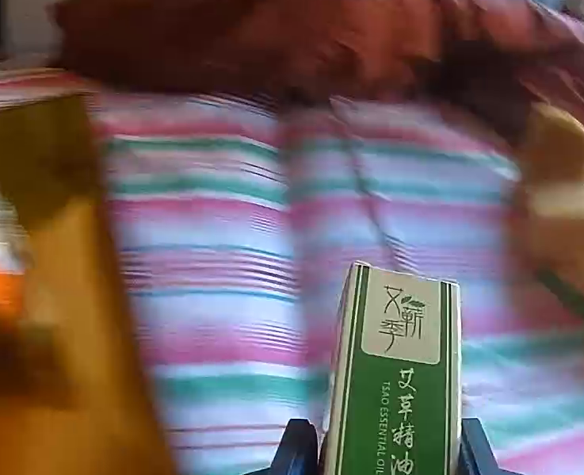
Looking at this photo, what's the depth of the essential oil box at (391, 407) (m)? Just the number. 0.102
how far is the essential oil box at (391, 407) from the point at (439, 257) in real life
In m, please. Just the number. 0.196
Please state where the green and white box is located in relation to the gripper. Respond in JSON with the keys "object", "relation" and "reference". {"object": "green and white box", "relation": "between the jaws of", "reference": "gripper"}
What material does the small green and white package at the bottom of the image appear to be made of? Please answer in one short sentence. It appears to be made of thin printed cardboard.
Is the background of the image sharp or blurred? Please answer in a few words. Blurred, apparently by motion.
Which object lies further away from the lens, the point at (380, 327) or the point at (531, 221)? point at (531, 221)
